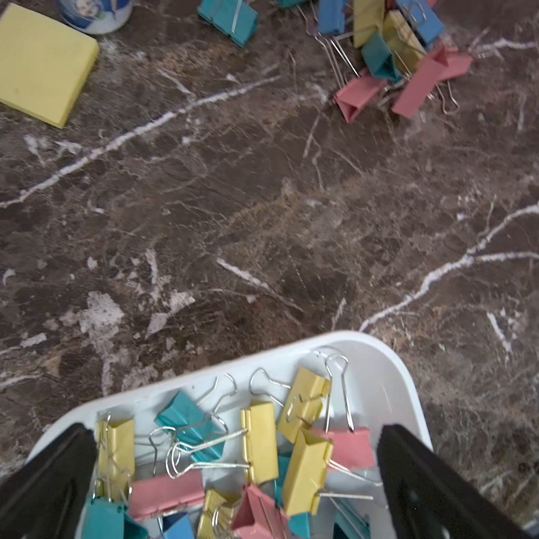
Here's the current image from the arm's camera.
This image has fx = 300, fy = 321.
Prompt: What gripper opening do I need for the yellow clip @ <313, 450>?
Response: 2.9 cm

